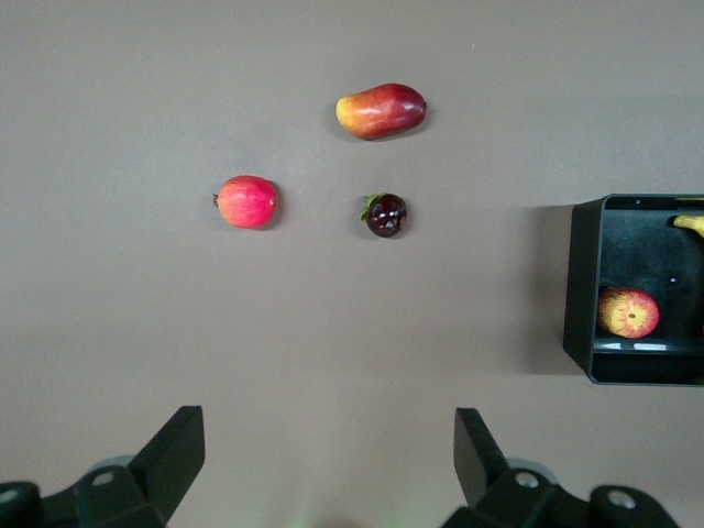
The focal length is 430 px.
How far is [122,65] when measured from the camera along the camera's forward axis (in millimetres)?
631

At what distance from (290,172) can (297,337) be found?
0.253m

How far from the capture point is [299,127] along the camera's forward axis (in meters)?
0.627

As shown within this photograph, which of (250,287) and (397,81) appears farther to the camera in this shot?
(250,287)

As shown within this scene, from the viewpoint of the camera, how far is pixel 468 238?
631 millimetres

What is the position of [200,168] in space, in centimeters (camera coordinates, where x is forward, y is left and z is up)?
(64.3, 23.4, 15.1)

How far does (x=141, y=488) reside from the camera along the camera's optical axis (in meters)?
0.108

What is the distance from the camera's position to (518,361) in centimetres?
64.9

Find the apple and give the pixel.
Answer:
(627, 311)

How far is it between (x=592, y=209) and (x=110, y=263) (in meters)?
0.708

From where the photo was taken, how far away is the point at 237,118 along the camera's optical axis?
24.81 inches

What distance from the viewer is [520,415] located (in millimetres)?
659

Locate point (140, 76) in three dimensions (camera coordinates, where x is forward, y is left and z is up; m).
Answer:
(0.631, 0.322, 0.287)

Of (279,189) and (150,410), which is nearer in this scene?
(279,189)

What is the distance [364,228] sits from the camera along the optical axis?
63.9 centimetres

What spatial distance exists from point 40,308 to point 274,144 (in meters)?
0.467

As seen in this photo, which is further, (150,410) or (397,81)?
(150,410)

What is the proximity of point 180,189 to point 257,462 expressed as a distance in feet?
1.489
